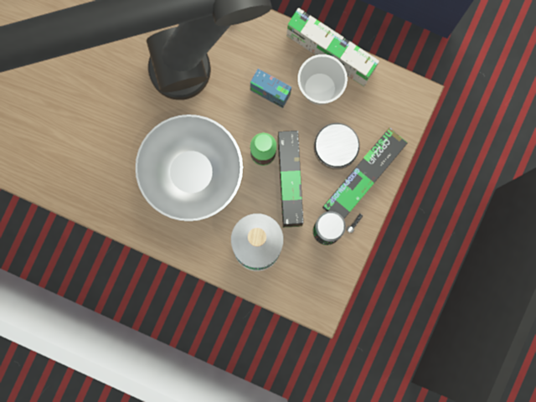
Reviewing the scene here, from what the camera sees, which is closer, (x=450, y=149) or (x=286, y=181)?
(x=286, y=181)

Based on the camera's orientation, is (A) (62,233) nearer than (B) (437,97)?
No

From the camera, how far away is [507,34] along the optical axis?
10.801 ft

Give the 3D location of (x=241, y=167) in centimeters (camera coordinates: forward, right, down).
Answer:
(229.7, -4.8, -6.2)

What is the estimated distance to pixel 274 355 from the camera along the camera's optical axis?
3.211 meters

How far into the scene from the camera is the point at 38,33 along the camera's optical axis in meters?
1.879

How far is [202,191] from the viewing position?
236.2cm

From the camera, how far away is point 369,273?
3.232 m

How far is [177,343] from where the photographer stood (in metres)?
3.212

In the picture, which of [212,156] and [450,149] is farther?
[450,149]

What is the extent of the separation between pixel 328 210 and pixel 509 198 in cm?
77.1

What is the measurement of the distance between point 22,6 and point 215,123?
17.55 inches

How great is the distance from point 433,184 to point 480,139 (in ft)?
0.559

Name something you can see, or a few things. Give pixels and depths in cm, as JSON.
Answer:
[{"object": "box", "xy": [365, 173], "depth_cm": 233.3}]

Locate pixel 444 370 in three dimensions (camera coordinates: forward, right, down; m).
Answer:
(2.781, 0.389, 0.374)

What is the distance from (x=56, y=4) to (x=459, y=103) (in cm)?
126.1

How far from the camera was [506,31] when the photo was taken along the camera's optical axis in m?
3.293

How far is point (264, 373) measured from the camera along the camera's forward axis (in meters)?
3.206
